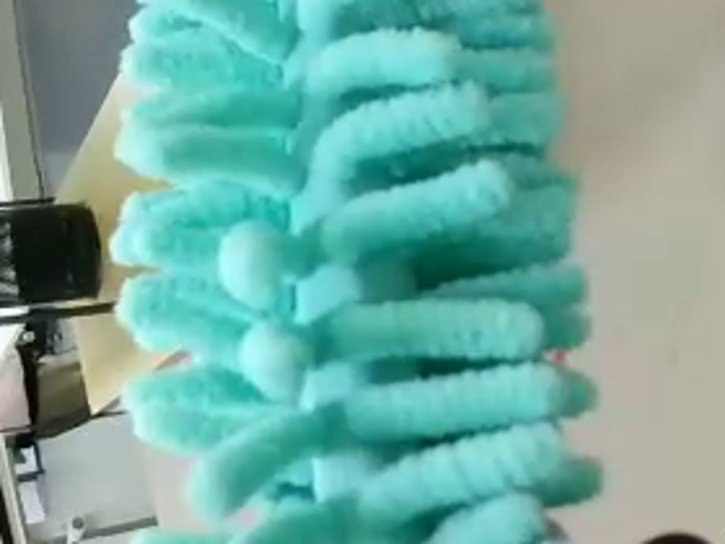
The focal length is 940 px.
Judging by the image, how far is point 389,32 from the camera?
0.11 m

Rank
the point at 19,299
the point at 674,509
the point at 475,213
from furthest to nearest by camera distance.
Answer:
the point at 19,299, the point at 674,509, the point at 475,213

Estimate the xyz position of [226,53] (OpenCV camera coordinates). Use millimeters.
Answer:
(-17, -28, 115)

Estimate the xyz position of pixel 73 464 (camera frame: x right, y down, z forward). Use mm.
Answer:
(-937, 642, 2913)

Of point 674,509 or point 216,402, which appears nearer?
point 216,402

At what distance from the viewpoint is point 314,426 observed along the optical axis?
4.02 inches

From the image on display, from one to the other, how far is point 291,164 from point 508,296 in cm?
3.0

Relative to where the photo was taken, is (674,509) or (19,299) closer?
(674,509)

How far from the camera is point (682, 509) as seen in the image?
0.45m

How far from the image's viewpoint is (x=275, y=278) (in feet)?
0.34

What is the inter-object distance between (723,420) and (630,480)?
0.251ft

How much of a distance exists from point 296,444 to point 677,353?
380 millimetres

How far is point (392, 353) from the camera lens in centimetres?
10.3

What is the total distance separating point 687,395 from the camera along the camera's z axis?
442mm

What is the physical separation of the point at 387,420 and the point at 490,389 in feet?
0.04

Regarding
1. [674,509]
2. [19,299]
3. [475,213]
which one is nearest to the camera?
[475,213]

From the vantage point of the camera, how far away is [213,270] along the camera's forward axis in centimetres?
11.2

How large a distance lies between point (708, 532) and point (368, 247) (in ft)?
1.30

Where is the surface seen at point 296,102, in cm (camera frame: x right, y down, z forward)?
(-0.8, -2.1, 11.2)

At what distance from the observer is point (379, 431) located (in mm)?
101

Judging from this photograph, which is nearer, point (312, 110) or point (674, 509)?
point (312, 110)

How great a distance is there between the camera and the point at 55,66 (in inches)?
84.36
